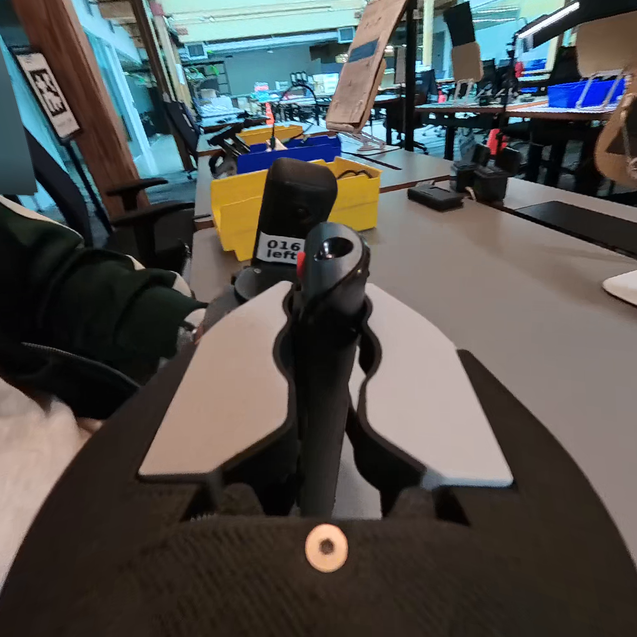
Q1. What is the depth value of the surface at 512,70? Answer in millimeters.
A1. 1942

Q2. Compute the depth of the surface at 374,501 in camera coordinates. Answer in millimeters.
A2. 237

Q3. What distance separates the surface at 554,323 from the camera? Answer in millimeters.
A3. 361

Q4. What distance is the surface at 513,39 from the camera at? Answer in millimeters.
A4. 1832

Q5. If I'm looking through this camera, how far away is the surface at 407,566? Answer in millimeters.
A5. 50

